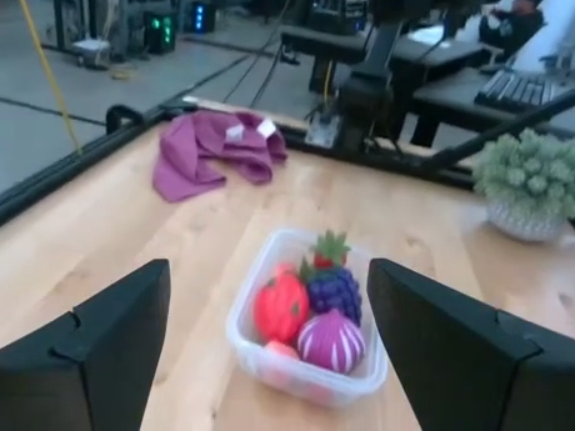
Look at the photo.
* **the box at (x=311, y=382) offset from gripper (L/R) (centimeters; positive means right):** 4.3
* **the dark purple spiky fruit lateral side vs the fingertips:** right
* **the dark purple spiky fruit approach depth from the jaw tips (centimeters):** 21.8
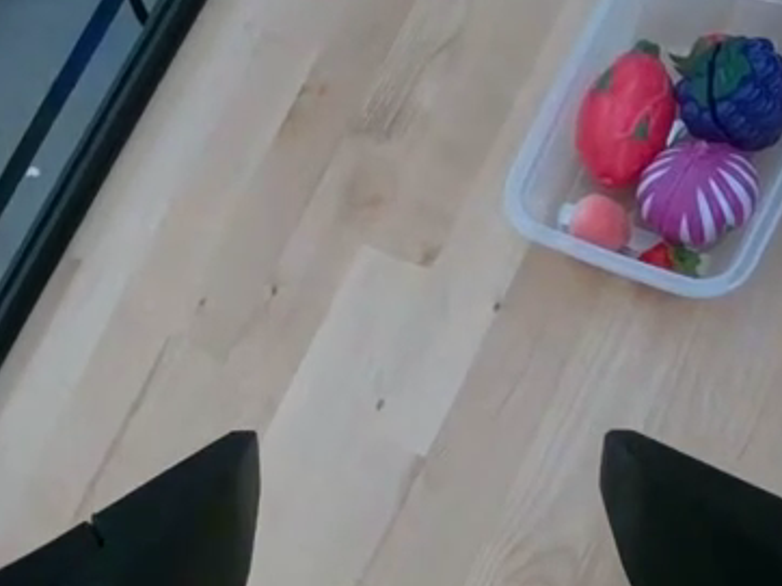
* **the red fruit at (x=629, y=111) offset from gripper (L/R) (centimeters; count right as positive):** 11.6
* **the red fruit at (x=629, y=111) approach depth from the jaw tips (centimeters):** 26.6
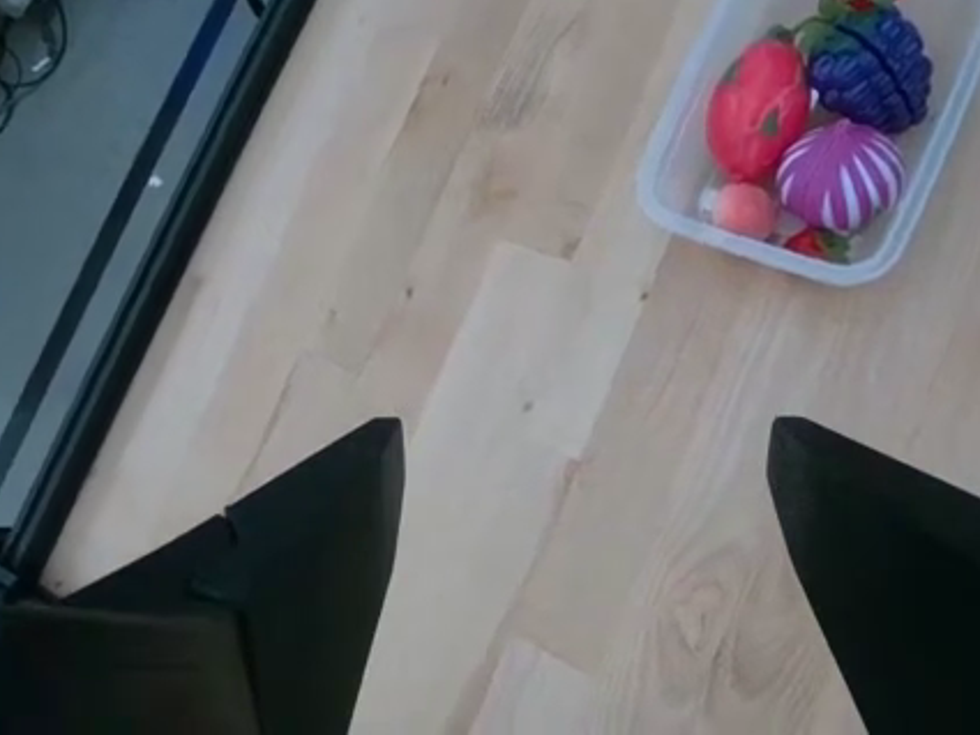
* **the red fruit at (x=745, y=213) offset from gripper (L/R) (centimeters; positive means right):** 9.5
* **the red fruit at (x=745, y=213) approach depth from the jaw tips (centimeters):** 25.8
